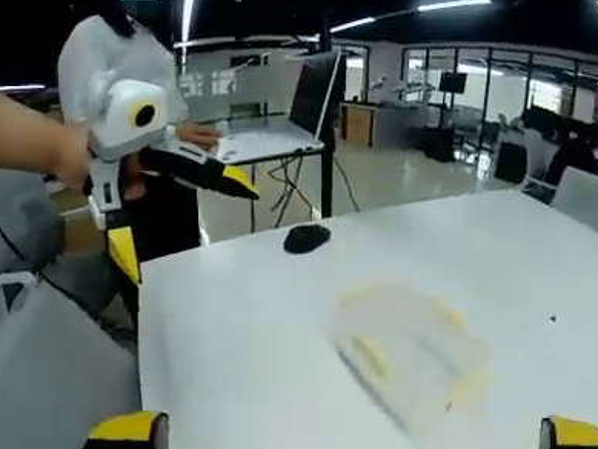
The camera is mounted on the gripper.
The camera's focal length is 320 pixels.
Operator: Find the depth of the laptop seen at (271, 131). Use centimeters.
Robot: 97.9
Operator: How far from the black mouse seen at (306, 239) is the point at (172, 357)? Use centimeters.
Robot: 33.8
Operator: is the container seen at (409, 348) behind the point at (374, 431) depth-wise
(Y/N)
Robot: Y
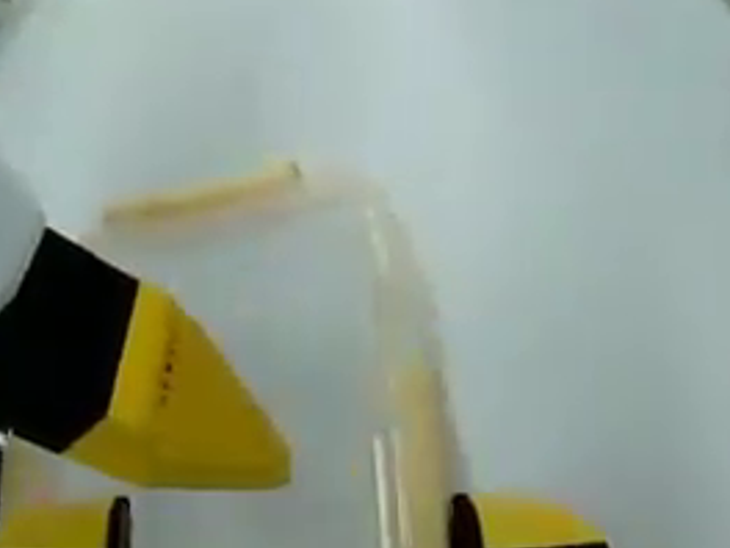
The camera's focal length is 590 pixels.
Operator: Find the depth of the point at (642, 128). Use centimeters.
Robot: 21.8
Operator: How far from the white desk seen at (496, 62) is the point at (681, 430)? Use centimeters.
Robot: 17.4
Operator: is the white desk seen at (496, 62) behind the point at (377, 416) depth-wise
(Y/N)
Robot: Y
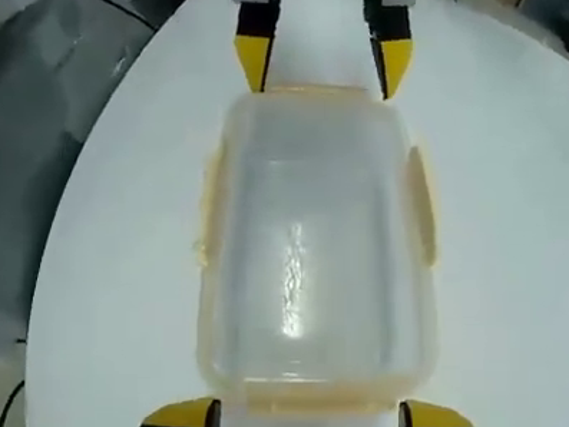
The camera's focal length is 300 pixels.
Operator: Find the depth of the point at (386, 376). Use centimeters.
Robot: 17.3
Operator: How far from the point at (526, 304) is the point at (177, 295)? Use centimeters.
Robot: 28.6
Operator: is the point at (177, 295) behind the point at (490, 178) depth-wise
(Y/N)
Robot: N
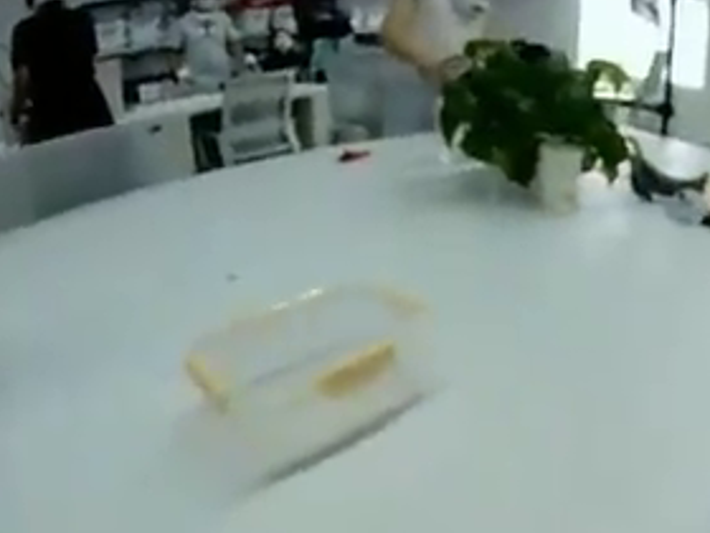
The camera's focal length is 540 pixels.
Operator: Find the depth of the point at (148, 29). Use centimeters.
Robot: 460.8
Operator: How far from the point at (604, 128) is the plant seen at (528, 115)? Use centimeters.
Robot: 13.8
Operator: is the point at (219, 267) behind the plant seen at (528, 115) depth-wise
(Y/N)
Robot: N
